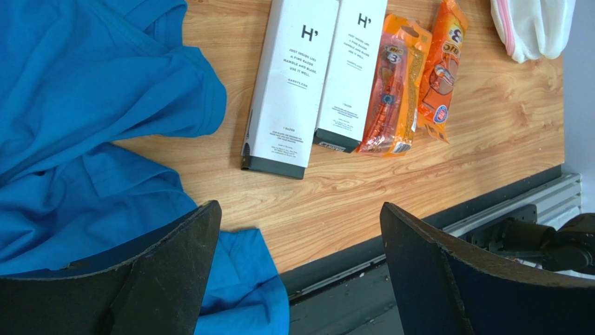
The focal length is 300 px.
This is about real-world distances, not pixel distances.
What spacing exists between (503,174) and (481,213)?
83mm

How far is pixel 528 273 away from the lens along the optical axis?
0.224 ft

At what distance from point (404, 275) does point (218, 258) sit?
0.188m

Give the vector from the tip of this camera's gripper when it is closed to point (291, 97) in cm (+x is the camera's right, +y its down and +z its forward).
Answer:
(-0.9, -8.3, 11.9)

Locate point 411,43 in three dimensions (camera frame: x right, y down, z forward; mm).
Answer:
(135, -155, 367)

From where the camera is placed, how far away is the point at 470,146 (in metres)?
0.459

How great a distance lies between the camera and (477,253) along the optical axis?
0.284ft

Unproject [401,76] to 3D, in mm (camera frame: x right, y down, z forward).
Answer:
(114, -108, 345)

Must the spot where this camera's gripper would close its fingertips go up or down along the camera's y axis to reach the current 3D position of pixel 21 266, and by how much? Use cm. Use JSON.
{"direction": "down", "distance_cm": 3.7}

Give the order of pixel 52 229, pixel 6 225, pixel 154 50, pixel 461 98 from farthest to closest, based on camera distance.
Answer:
pixel 461 98 > pixel 154 50 > pixel 52 229 > pixel 6 225

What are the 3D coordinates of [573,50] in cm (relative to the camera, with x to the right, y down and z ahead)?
(53.5, -23.6, 58.9)

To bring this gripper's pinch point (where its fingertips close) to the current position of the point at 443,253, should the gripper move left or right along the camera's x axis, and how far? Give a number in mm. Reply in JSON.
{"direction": "right", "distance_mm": 41}

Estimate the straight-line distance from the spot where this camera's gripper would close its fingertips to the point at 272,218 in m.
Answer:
0.163

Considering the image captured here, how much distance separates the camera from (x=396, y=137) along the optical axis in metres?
0.339

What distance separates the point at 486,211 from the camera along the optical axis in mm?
496

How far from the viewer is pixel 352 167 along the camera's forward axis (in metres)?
0.352

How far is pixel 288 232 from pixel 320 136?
0.350 ft

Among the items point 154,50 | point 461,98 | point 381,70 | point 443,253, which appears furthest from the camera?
point 461,98

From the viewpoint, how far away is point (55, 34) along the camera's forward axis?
188mm

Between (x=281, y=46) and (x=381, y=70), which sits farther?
(x=381, y=70)

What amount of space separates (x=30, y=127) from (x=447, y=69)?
419mm

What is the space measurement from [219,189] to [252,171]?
1.50 inches

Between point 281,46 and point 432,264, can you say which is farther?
point 281,46

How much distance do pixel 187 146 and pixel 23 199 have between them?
113mm

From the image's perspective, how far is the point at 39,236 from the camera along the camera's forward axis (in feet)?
0.621

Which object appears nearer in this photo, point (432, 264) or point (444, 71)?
point (432, 264)

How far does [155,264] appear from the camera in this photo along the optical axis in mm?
82
